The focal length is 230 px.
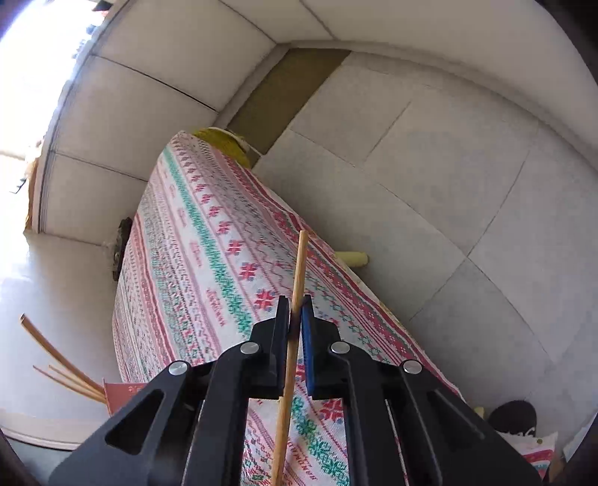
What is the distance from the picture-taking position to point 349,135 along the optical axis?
0.496 metres

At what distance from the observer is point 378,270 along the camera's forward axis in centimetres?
40.8

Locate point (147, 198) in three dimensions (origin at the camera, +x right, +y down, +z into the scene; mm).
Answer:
(-295, -98, 387)

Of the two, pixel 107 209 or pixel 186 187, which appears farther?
pixel 107 209

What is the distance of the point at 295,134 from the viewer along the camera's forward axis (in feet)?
2.003

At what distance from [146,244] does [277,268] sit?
304 mm

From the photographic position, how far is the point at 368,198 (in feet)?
1.457

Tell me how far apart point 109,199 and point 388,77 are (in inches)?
43.25

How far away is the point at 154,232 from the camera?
1.057 feet

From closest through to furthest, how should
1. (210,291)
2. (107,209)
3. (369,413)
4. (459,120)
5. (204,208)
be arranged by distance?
1. (369,413)
2. (210,291)
3. (204,208)
4. (459,120)
5. (107,209)

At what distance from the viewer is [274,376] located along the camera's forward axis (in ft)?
0.223

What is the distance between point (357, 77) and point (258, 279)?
0.645 m

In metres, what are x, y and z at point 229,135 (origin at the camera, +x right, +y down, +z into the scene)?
(-0.152, -0.259, 0.473)

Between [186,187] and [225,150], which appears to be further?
[225,150]

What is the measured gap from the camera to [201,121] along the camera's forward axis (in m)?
0.777

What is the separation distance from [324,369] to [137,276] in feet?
1.365

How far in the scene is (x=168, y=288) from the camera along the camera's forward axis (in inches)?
10.09

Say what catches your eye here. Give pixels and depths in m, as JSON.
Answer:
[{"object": "thinner chopstick", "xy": [295, 299], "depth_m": 0.114}]
